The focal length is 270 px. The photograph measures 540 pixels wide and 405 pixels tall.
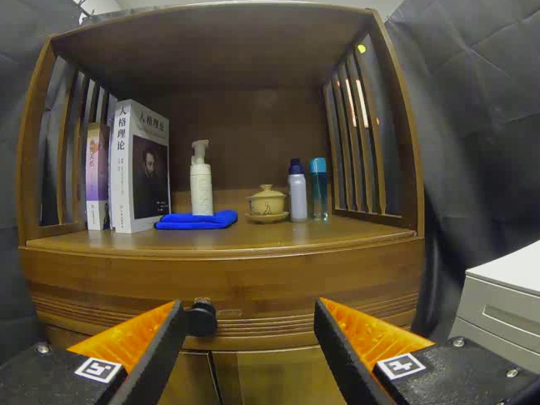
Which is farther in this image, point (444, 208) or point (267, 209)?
point (444, 208)

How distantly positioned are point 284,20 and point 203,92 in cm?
24.6

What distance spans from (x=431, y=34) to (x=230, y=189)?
51.05 inches

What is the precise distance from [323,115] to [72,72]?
0.51 metres

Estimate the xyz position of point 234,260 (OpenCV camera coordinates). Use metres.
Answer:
(-0.030, 0.059, 0.234)

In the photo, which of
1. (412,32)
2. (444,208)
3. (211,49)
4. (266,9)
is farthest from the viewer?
(412,32)

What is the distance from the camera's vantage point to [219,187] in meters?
0.53

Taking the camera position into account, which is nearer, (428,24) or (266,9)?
(266,9)

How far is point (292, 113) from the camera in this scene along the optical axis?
538 millimetres

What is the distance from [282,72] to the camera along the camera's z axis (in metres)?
0.53

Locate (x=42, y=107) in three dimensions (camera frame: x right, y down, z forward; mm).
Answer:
(-312, -149, 257)

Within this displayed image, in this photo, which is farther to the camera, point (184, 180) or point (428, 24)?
point (428, 24)

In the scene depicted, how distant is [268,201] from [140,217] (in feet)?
0.64

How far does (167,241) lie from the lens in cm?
27.6

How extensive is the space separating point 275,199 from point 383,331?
33.3 centimetres

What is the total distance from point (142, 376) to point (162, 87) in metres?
0.59

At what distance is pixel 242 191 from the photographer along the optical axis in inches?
20.90

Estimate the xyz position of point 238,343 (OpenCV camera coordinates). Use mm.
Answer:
(-26, 156, 228)

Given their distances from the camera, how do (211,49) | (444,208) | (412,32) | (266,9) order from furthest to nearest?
(412,32)
(444,208)
(211,49)
(266,9)

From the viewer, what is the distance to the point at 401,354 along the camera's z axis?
81 mm

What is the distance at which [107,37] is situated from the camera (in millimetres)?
314

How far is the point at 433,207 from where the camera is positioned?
2.663 feet

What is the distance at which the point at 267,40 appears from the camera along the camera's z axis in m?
0.42
